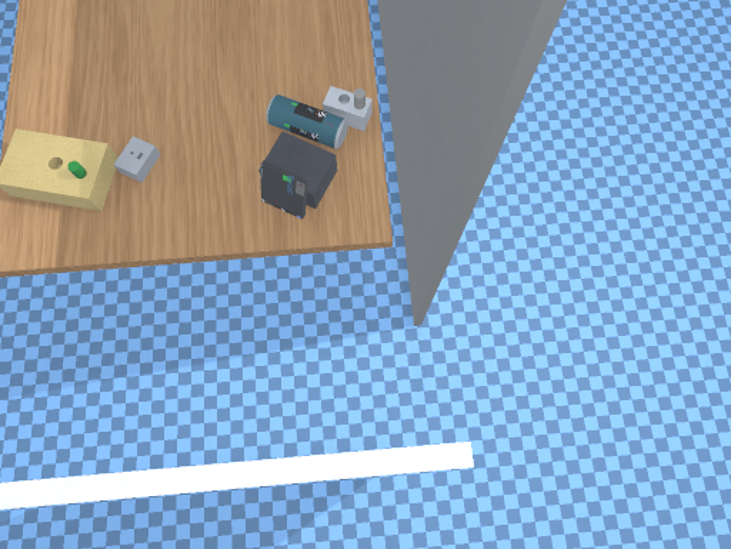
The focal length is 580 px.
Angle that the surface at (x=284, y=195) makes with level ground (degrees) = 72 deg
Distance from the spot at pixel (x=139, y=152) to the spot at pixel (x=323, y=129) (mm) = 313mm
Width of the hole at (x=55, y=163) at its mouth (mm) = 23mm
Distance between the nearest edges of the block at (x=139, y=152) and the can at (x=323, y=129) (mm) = 193mm
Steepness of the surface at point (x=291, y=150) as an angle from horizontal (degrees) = 0 deg
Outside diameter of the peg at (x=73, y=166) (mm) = 19mm
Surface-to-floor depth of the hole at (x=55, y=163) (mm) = 23mm
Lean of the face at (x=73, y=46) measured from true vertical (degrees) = 90 deg
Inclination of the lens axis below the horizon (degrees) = 72 deg
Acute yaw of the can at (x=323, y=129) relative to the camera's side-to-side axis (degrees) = 22 deg
